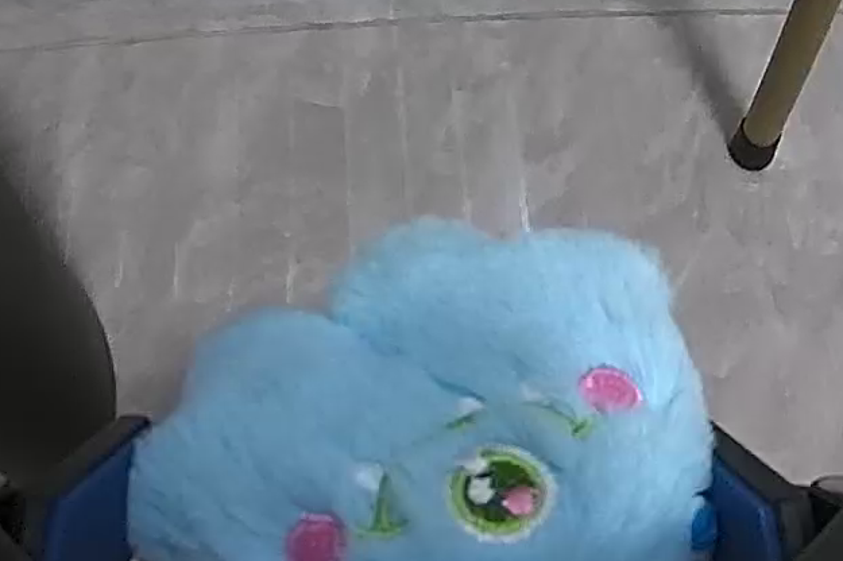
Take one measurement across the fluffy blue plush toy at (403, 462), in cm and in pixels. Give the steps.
Physical size ≈ 7.0 cm
Edges: (139, 445), (710, 483)
Size in pixels = √((710 - 139)² + (483 - 445)²) = 572 px
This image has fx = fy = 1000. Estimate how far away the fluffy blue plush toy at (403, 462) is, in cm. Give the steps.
Distance = focal length × physical size / size in pixels = 1000 × 7.0 / 572 = 12.2 cm
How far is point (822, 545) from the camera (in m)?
0.079
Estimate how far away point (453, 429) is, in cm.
11.7
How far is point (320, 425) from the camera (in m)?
0.117
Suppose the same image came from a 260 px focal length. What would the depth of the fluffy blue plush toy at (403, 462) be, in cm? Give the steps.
Distance = focal length × physical size / size in pixels = 260 × 7.0 / 572 = 3.2 cm
